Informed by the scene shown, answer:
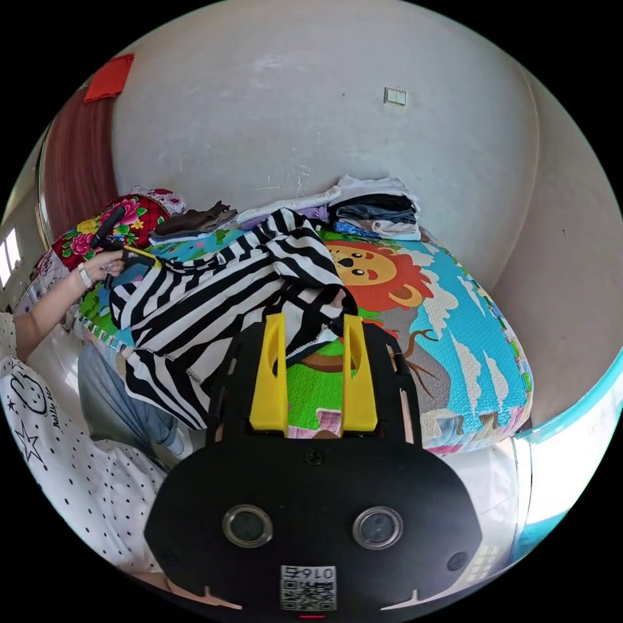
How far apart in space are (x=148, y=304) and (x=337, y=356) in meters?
0.535

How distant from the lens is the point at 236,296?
1.335 feet

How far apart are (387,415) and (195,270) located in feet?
2.067

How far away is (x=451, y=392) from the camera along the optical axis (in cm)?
23.9

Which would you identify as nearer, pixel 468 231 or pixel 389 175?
pixel 389 175

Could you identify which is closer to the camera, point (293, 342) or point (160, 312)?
point (293, 342)

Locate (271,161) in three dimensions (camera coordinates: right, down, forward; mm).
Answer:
(-254, -947, 863)

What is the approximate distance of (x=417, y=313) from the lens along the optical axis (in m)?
0.373

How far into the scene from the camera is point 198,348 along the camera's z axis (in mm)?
290

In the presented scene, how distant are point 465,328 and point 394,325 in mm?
188

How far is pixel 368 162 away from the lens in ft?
2.640

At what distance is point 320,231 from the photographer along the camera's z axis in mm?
802

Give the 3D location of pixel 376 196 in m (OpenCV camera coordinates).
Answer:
(0.261, -0.496, 0.634)

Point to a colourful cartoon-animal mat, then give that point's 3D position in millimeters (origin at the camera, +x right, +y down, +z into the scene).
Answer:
(454, 338), at (298, 44, 318)

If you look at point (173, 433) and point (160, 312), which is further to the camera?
point (173, 433)

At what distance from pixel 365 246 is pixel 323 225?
0.878 ft

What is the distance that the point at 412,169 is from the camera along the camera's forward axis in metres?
0.782

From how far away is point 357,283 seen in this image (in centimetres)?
46.1
